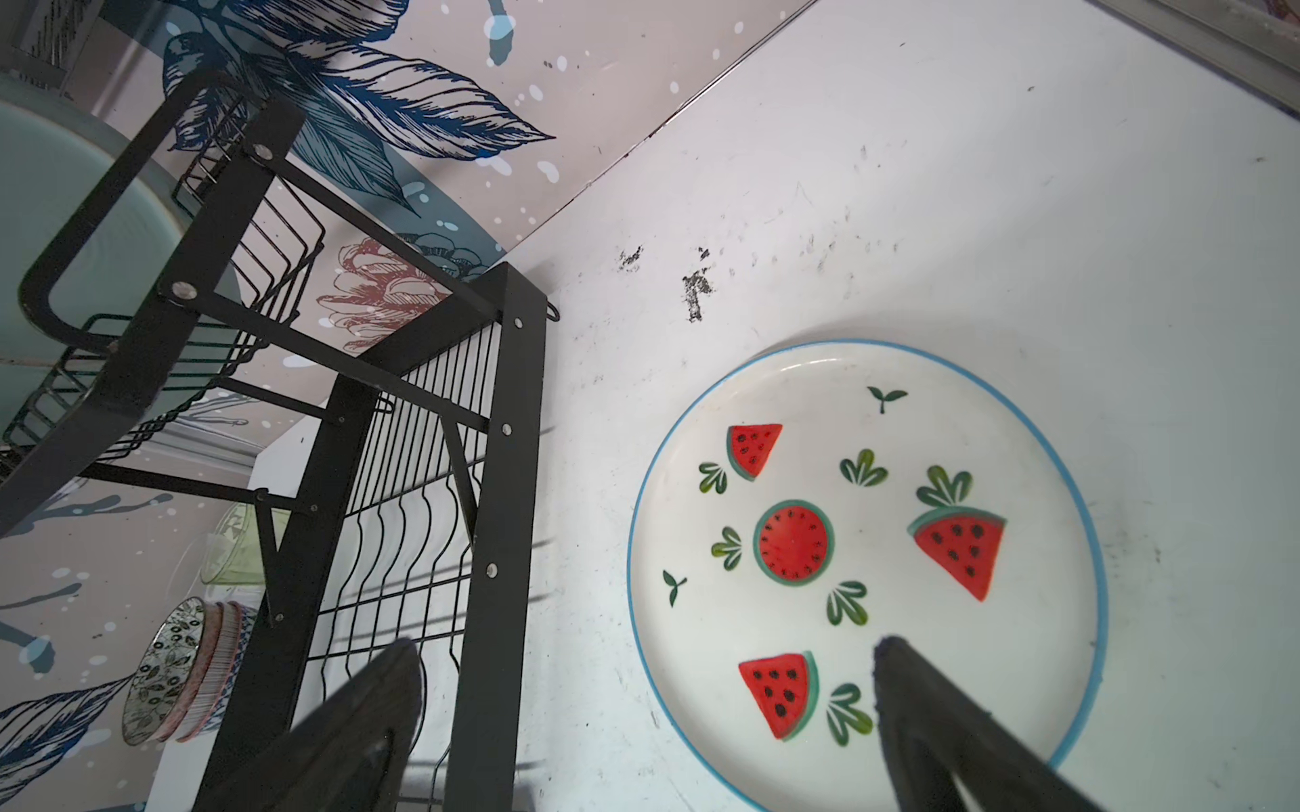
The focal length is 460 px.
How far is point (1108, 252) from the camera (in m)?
0.222
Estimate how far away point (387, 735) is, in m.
0.082
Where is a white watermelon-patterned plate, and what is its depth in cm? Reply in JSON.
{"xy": [864, 534], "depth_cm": 22.0}
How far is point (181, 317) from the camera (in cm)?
20.2
